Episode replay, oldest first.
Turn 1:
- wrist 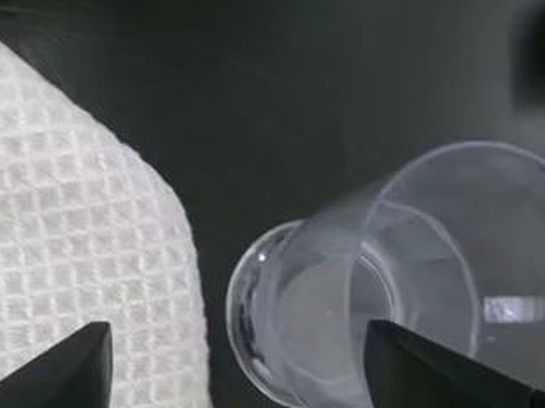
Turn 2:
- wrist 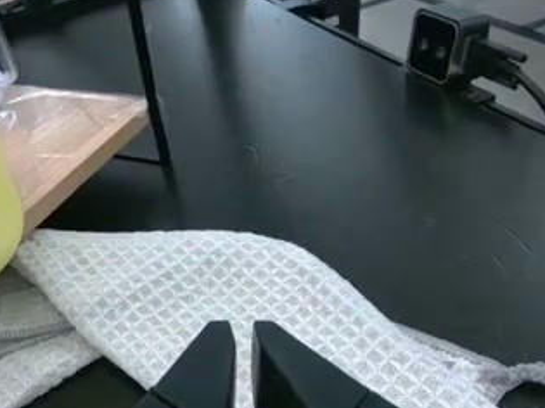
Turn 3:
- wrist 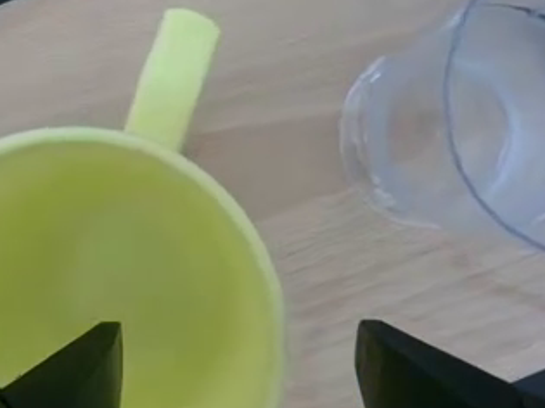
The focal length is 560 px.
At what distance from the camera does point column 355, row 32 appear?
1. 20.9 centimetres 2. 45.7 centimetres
1
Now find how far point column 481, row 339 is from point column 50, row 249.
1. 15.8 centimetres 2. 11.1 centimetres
1
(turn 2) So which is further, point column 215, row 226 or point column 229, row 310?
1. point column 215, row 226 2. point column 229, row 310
1
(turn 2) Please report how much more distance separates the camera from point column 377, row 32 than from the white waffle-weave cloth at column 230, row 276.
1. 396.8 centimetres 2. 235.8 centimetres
2
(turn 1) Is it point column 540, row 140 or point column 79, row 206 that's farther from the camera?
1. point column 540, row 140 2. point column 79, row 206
1
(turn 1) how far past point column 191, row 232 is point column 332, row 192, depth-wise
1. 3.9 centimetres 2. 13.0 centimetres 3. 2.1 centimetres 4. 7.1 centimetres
1
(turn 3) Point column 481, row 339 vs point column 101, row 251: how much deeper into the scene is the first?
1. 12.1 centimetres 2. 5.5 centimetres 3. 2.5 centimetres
2
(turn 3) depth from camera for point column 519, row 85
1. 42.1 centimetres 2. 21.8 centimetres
2
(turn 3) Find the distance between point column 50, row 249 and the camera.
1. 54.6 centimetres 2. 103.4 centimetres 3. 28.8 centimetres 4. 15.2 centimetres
4
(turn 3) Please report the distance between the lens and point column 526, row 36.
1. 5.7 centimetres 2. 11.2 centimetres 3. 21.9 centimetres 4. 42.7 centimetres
3
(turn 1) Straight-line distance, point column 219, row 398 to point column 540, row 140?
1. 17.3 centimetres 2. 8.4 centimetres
1
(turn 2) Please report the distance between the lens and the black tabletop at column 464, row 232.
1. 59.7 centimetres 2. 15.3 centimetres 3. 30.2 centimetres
3
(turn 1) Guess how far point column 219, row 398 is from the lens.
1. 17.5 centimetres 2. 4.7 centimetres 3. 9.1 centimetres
1
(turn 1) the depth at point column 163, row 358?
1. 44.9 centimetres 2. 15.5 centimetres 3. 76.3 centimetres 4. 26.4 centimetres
2
